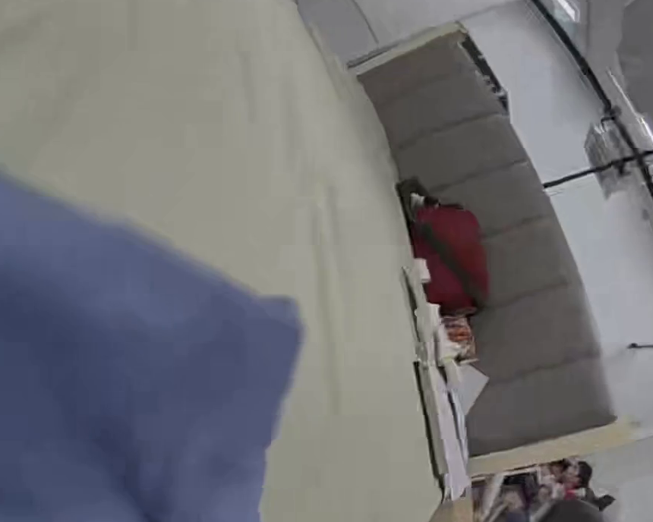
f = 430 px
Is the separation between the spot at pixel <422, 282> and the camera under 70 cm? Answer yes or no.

no

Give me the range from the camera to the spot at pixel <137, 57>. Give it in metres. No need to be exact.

Around 0.21 m.

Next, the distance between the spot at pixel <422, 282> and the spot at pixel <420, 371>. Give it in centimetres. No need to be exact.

Approximately 31 cm.

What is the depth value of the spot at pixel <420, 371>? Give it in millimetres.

603 mm.

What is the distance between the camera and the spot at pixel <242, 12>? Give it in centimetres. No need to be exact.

The camera is 46 cm from the spot at pixel <242, 12>.

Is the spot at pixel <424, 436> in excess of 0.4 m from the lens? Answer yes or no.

yes

